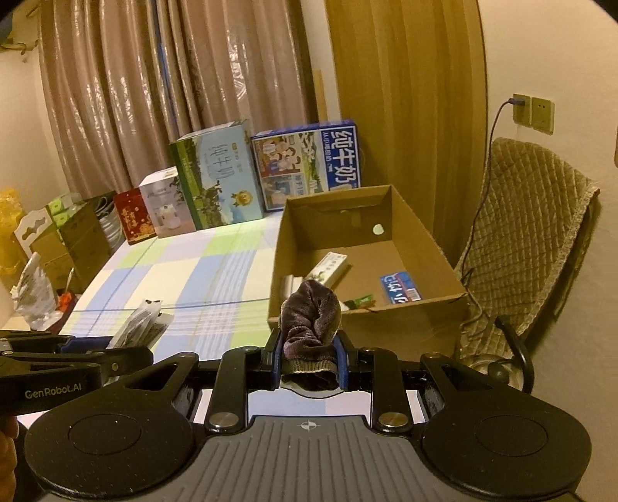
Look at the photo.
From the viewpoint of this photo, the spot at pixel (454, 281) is 30.1 cm away.
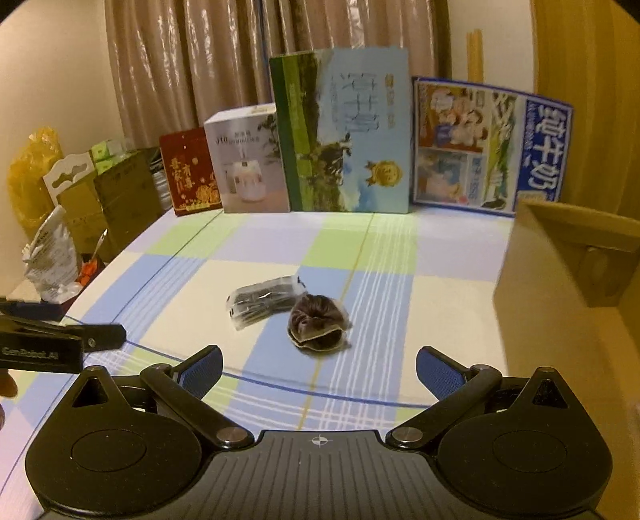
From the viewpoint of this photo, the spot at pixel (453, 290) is 32.7 cm away.
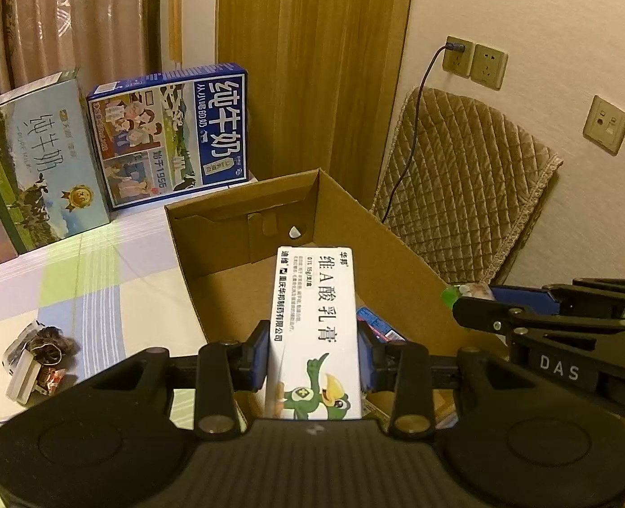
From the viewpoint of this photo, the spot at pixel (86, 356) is 34.0 cm away.
